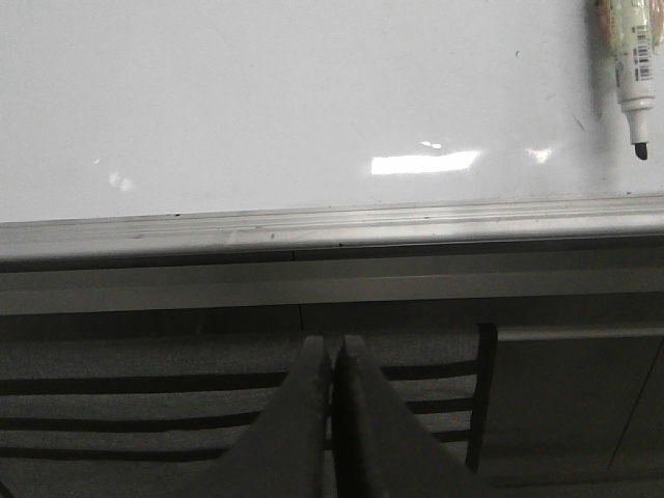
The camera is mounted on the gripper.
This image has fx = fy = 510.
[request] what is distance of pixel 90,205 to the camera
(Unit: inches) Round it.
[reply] 10 inches
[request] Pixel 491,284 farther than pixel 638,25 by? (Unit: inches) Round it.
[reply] 2 inches
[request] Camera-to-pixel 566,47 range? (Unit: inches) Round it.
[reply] 9 inches
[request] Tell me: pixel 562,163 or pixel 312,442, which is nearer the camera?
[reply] pixel 312,442
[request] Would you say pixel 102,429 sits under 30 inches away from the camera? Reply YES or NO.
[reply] YES
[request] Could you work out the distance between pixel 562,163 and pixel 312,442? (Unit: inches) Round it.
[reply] 8 inches
